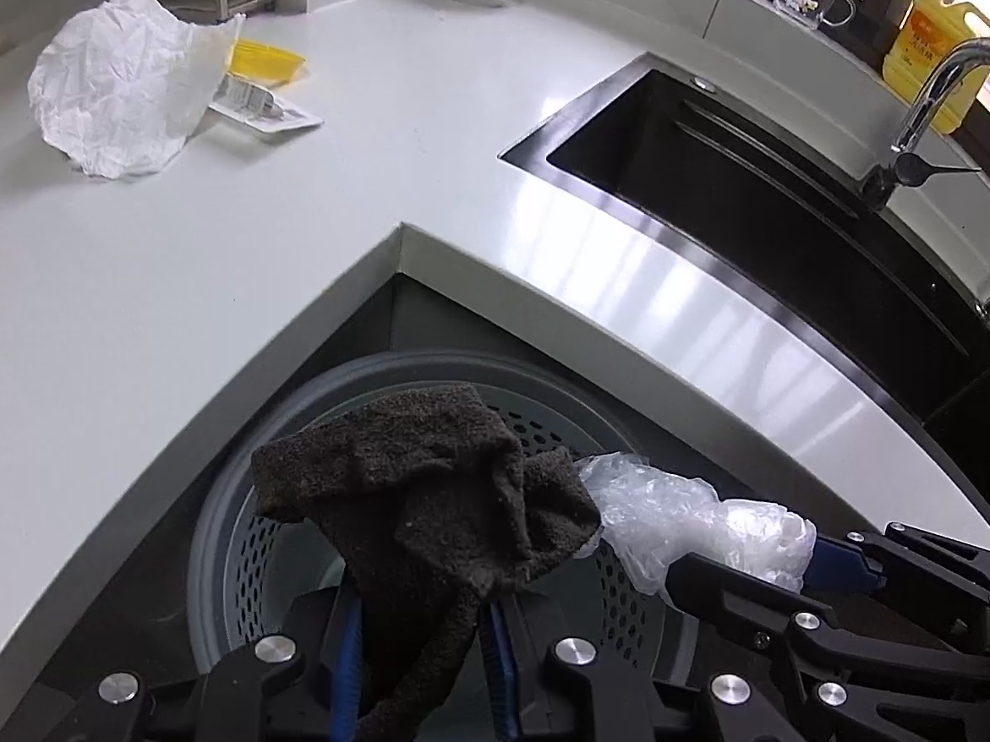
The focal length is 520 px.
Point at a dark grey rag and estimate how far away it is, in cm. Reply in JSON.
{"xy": [425, 507], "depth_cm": 9.6}
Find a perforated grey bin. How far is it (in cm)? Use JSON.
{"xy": [231, 558], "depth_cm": 24.6}
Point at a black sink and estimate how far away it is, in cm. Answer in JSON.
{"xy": [721, 194], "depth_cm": 53.0}
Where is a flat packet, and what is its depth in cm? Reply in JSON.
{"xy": [265, 110], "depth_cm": 27.6}
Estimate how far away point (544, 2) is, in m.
0.546
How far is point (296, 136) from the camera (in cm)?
29.0
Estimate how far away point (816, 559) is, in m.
0.132
